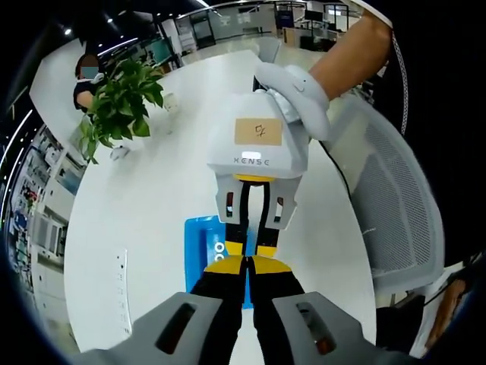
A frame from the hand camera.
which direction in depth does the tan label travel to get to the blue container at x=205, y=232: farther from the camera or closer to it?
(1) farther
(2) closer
(1)
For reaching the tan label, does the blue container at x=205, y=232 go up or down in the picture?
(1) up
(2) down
(1)
